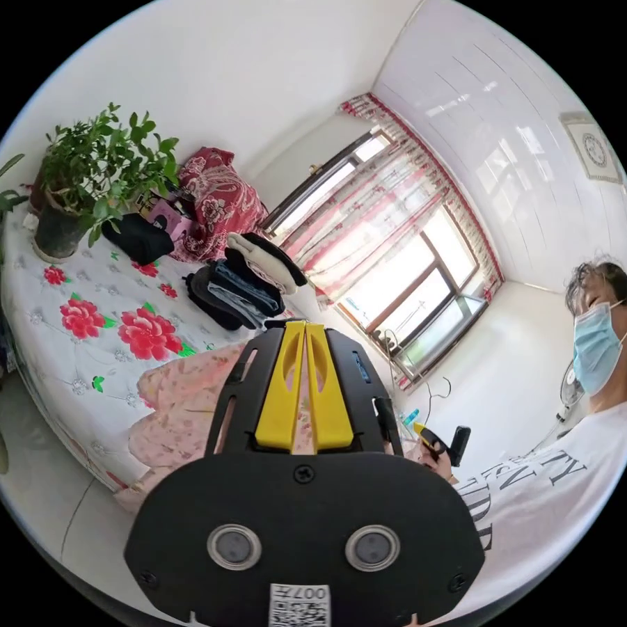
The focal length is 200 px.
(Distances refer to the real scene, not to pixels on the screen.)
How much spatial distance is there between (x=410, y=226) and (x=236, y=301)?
2.276m

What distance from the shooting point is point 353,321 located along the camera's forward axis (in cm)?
258.2

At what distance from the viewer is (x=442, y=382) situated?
224.6 centimetres

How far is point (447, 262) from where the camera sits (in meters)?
2.540

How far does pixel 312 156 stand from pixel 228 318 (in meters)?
2.069

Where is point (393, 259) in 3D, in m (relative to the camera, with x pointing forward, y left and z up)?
(2.480, -1.081, 0.740)

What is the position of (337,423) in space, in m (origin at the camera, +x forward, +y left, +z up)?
(0.065, -0.009, -0.040)

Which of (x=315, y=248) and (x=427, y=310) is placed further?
(x=427, y=310)

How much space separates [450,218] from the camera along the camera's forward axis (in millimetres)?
2183

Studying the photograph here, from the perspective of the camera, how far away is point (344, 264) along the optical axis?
2287 millimetres

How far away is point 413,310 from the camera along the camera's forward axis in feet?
9.019

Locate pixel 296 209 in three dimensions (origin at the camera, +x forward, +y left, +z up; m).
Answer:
(2.147, 0.201, 1.232)

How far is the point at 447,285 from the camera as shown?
266.2 centimetres

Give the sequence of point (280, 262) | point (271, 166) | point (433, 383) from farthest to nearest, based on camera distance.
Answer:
point (433, 383), point (271, 166), point (280, 262)

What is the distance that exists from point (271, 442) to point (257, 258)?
2.755ft

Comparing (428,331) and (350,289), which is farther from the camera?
(428,331)

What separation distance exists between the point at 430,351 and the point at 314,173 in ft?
8.852

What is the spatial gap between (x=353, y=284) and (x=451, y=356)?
178.0 cm

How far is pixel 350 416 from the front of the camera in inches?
2.66

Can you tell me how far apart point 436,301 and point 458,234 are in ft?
3.585

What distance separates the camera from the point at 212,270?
0.761 m

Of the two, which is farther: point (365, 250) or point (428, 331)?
point (428, 331)

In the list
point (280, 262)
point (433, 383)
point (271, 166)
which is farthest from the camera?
point (433, 383)
